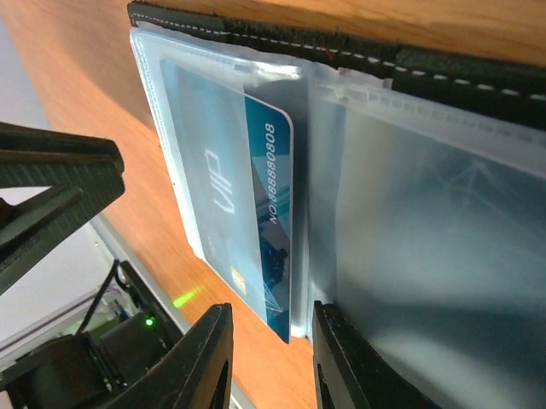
* **nearest pick (the spot at (72, 268), the spot at (342, 309)):** The spot at (342, 309).
* **depth of the spot at (304, 192):** 3.2 inches.
* **the spot at (339, 133) depth from viewpoint:** 2.6 inches.
* **the spot at (140, 296) depth value:** 16.0 inches.
